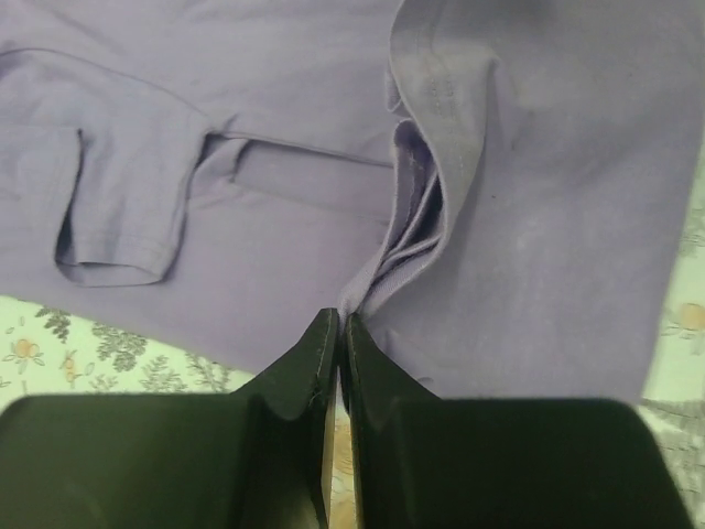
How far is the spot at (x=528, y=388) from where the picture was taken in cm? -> 20.6
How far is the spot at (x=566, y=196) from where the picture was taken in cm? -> 20.5
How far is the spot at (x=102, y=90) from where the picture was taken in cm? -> 31.3
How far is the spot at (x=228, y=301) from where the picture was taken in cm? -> 26.7
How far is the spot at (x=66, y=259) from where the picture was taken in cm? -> 30.2
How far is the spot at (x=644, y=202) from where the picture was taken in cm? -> 20.4
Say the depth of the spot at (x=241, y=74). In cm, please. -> 28.5
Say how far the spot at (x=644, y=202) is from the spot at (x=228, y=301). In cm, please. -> 23.0
